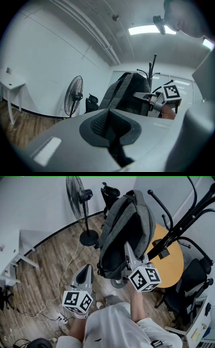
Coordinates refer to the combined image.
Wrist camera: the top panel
<question>how much further back is the surface at column 81, row 104 compared to the surface at column 80, row 49</question>
<answer>~0.33 meters</answer>
<question>The surface at column 135, row 70 vs the backpack at column 129, row 91: how much deeper into the scene is the first?</question>
<answer>~1.39 meters</answer>
<question>Am I right that the surface at column 93, row 104 is closer to the camera than the surface at column 87, row 81, or not? (yes/no)</question>
<answer>Yes</answer>
<question>Along the viewing direction, how far away is the surface at column 113, row 77?</question>
<answer>~2.07 meters</answer>
<question>Roughly how far is the backpack at column 129, row 91 from the surface at column 135, row 70 in the actual scene?</question>
<answer>~1.72 meters</answer>
<question>Need depth of the surface at column 80, row 55 from the camera.</question>
<answer>~1.27 meters</answer>
<question>How much distance lies between the surface at column 113, row 77 and the surface at column 80, row 55, point to point?</question>
<answer>~1.43 meters</answer>
